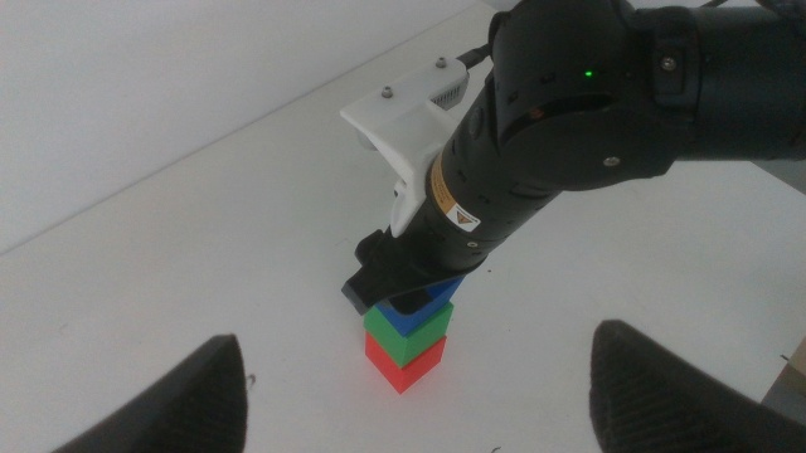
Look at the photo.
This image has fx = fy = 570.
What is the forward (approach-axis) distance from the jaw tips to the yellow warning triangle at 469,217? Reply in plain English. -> The yellow warning triangle at 469,217 lies ahead of the gripper tips, along the gripper axis, by 14.9 cm.
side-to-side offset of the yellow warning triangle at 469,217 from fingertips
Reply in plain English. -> Lining my fingers up with the yellow warning triangle at 469,217 takes a sideways move of 2.7 cm to the right.
